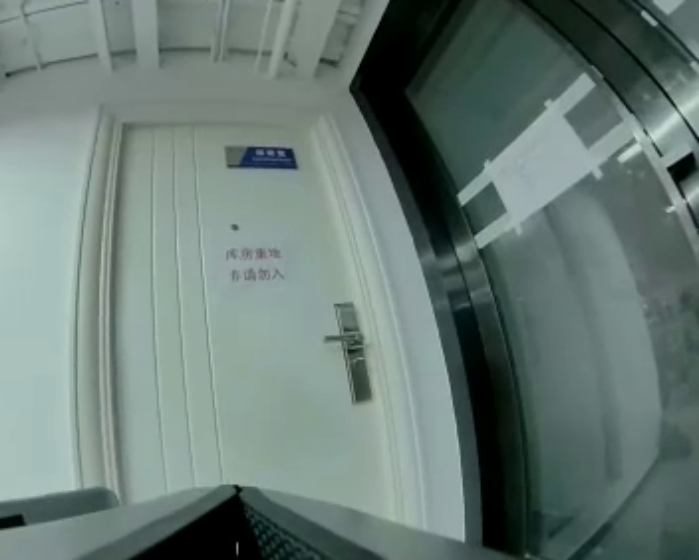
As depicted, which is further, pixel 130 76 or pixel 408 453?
pixel 130 76

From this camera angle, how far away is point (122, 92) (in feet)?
3.32

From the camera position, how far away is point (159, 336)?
73.6cm

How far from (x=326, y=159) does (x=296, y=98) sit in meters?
0.42

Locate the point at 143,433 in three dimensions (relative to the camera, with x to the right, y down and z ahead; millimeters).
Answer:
(-542, 413, 607)

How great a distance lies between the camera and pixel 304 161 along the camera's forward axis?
1244mm

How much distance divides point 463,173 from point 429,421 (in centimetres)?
90.1

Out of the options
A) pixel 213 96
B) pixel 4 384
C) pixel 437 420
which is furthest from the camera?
pixel 213 96

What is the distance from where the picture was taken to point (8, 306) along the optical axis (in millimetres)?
511

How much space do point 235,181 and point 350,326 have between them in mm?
677

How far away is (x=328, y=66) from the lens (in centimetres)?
164.6

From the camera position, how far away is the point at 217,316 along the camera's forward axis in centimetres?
83.9

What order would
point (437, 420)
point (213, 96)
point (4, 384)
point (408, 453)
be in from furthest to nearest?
1. point (213, 96)
2. point (437, 420)
3. point (408, 453)
4. point (4, 384)

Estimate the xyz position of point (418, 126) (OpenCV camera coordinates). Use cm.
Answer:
(31.9, -66.7, 133.0)

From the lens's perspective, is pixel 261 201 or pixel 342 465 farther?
pixel 261 201

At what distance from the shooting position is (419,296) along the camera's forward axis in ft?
3.79

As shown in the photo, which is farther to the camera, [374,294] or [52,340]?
[374,294]

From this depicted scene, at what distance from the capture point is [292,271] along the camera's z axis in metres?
1.01

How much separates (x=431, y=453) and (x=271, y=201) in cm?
105.1

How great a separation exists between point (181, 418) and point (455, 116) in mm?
1436

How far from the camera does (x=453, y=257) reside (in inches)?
47.84

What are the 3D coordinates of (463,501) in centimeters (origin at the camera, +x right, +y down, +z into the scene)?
(46.3, 75.1, 92.1)

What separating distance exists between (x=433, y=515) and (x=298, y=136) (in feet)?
5.13
